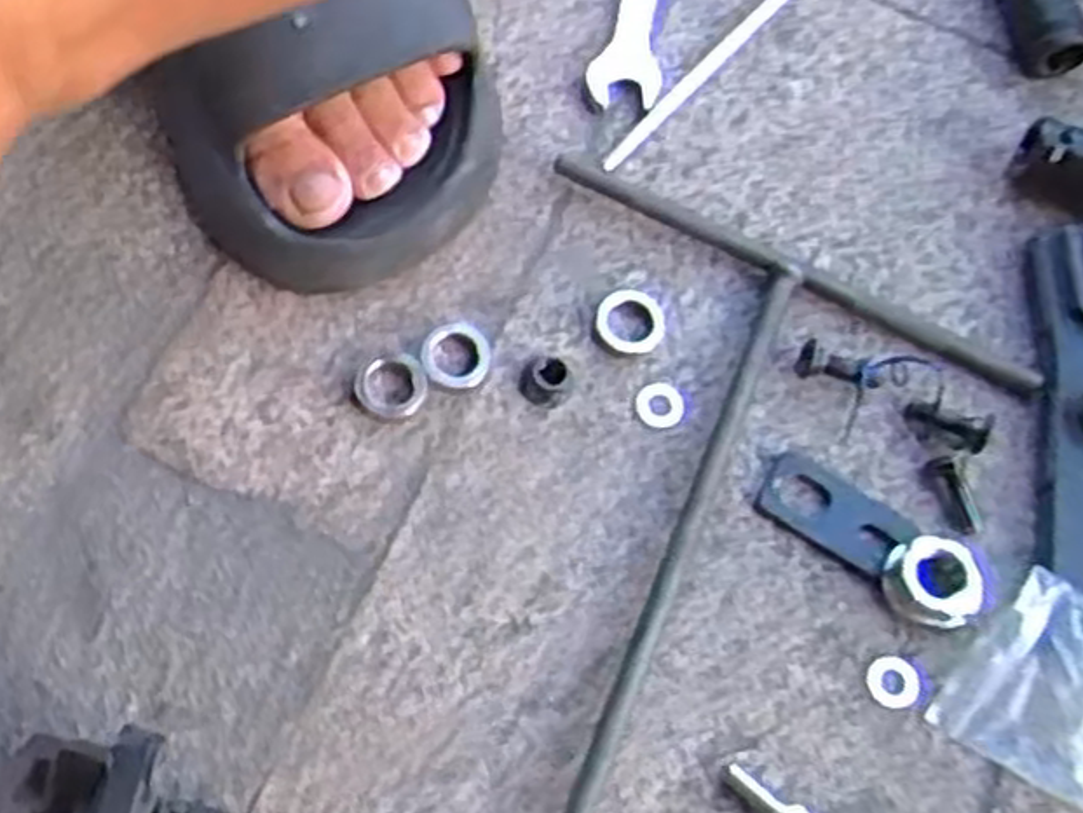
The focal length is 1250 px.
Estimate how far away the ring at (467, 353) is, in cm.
43.1
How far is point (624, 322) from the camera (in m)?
0.439
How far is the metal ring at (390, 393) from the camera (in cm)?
42.7
